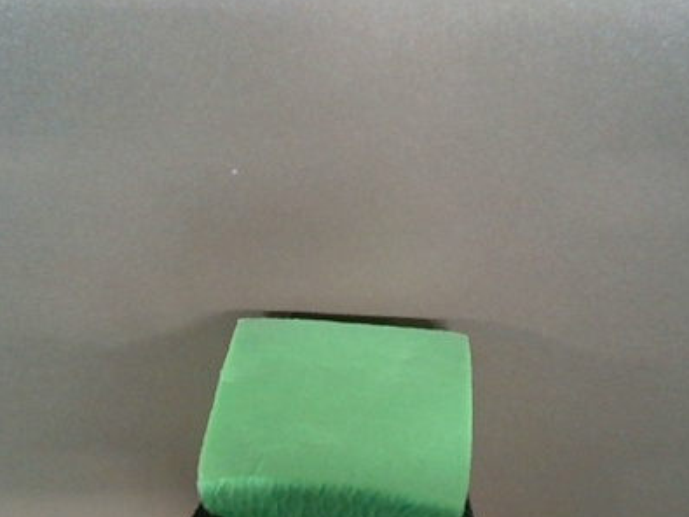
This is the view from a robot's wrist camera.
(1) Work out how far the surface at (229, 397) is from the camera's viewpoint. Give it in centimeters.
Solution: Roughly 14.9cm.
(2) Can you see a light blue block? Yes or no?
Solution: no
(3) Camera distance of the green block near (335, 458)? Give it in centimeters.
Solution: About 13.2cm from the camera.
